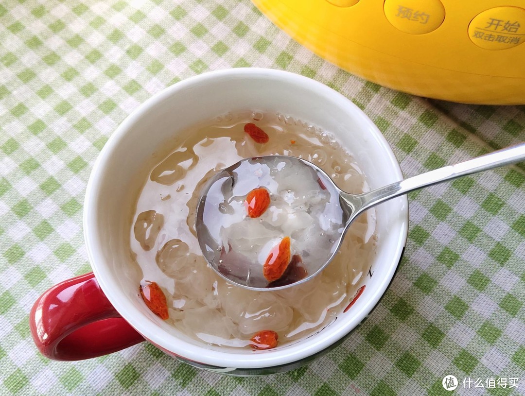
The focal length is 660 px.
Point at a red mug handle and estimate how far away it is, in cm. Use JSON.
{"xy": [78, 321], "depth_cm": 22.9}
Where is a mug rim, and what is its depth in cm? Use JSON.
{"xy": [201, 351], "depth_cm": 21.7}
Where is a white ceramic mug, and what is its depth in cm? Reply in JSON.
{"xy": [109, 223], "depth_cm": 24.7}
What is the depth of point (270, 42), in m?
0.34
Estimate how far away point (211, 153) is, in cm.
28.1
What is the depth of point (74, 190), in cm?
30.4
